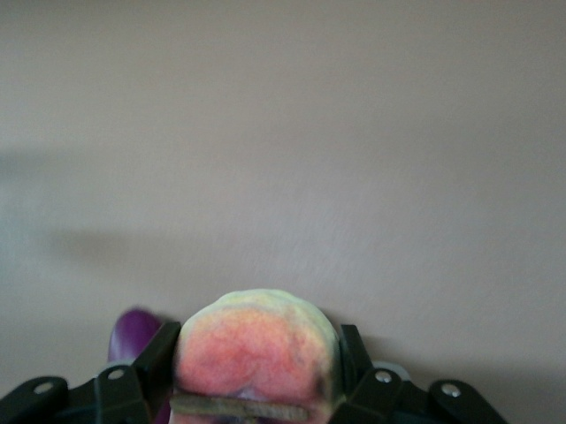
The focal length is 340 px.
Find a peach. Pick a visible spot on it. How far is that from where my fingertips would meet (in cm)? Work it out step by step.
Where the fingertips would meet: pixel (262, 337), depth ≈ 16.4 cm
Peach: pixel (262, 344), depth ≈ 12.6 cm
Ahead = object depth − fingertip depth = 12.6 − 16.4 = -3.8 cm
Right of the fingertips ≈ 0.2 cm
Down from the fingertips ≈ -1.1 cm
Total distance = √(ahead² + right² + down²) = √((-3.8)² + 0.2² + (-1.1)²) = 4.0 cm
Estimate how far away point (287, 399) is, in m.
0.121
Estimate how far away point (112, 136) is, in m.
0.274
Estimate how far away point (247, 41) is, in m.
0.260
